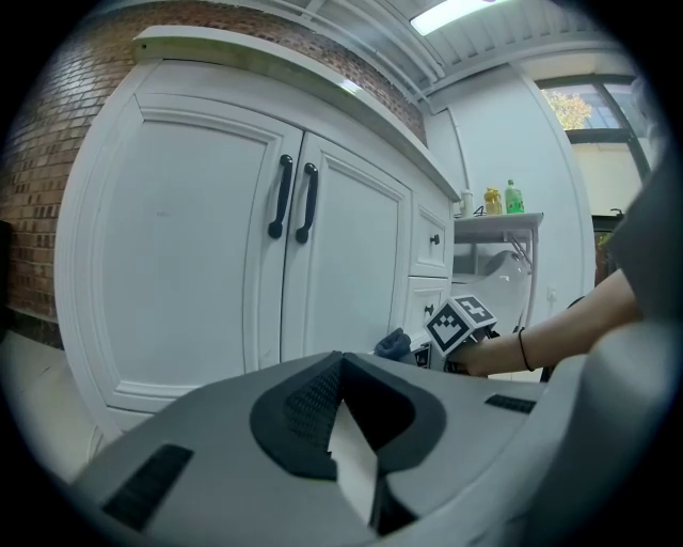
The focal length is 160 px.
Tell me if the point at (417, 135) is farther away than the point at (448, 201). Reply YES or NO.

YES

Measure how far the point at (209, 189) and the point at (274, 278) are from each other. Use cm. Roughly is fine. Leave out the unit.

14

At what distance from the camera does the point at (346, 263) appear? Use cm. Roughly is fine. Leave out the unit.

28

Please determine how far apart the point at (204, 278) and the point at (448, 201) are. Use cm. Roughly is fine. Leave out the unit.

79

